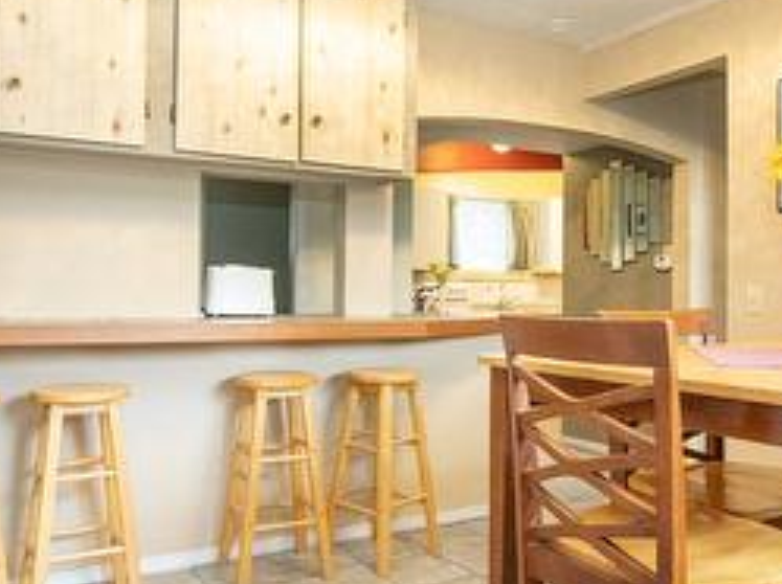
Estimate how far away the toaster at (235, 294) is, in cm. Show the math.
Edges: (203, 290), (275, 290)
Actual size ~ 31.0 cm
Size in pixels = 275 - 203 = 72 px
Focal length ~ 750 px
Distance = focal length * actual size / size in pixels = 750 * 31.0 / 72 = 322.9 cm
